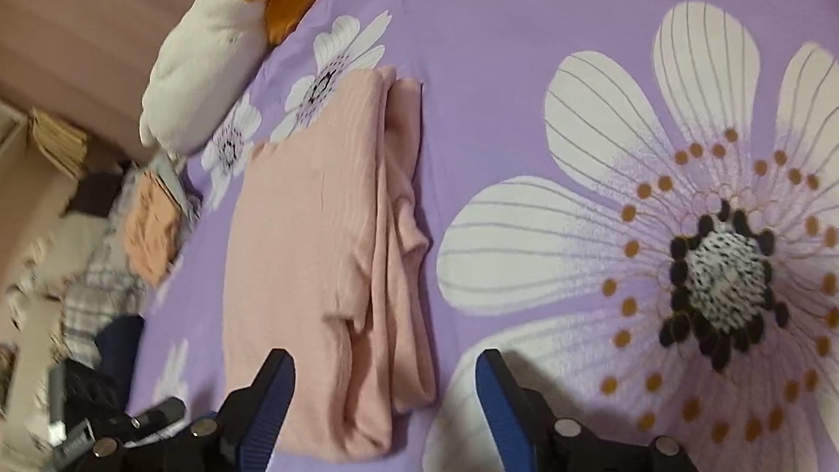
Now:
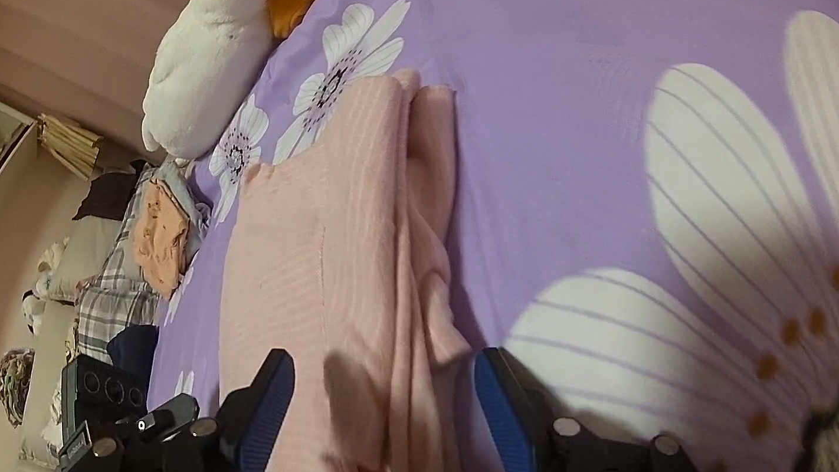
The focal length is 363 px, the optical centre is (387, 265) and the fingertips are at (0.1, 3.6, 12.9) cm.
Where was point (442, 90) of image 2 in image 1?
[413, 82]
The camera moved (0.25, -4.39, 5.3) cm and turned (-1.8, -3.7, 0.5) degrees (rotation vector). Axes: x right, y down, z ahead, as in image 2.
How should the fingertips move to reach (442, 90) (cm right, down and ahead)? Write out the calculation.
In image 1: (413, 82)
Lens distortion: too large to triangulate
Depth ≈ 17.5 cm
Right of the camera ≈ 2.9 cm
Down from the camera ≈ -9.2 cm
Offset = (right, down, depth) - fingertips = (2.9, -9.2, 17.5) - (0.1, 3.6, 12.9) = (2.8, -12.8, 4.6) cm
Is that point where the fingertips would close? no
